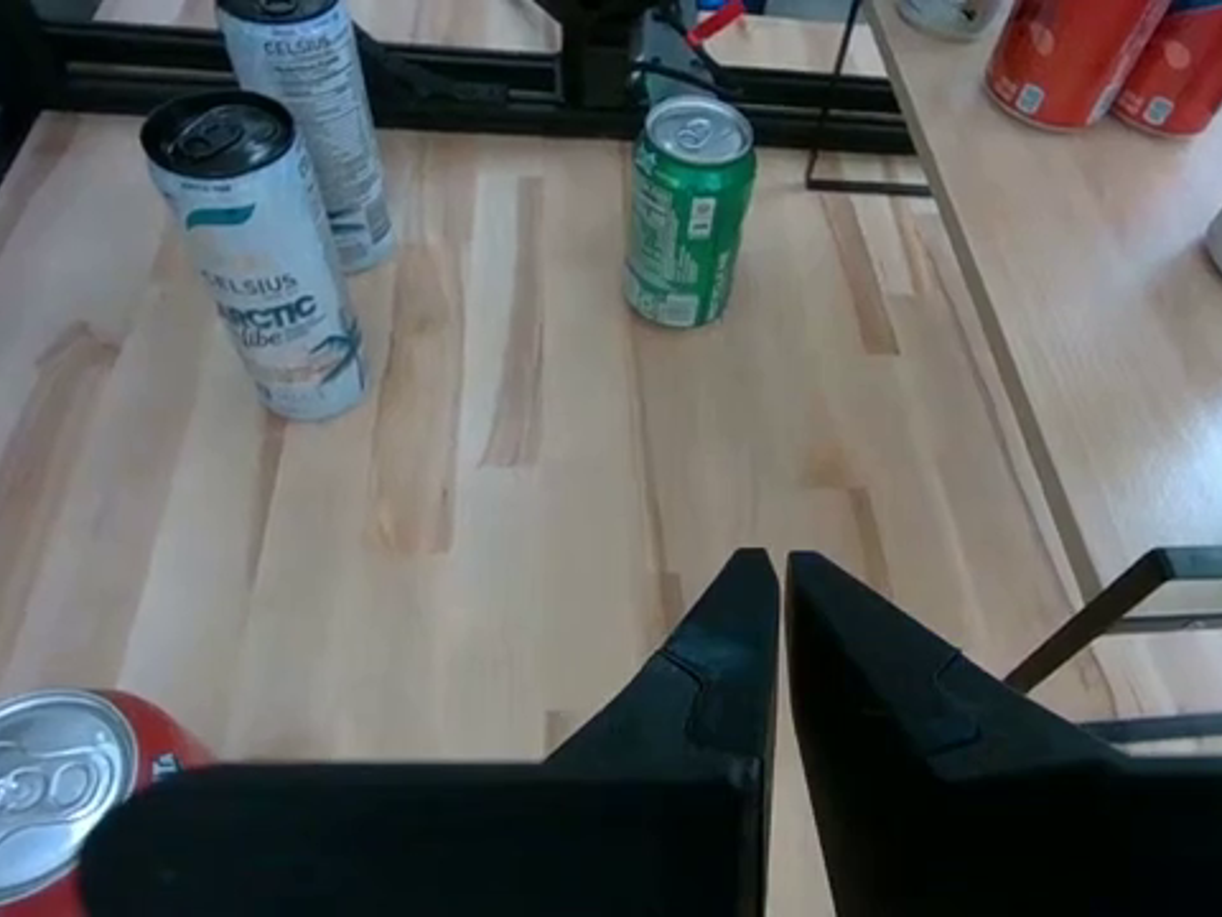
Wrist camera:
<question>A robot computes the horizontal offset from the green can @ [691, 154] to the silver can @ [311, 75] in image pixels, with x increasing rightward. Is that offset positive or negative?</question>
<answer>negative</answer>
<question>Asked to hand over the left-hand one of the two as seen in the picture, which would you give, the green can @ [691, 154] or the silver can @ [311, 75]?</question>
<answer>the silver can</answer>
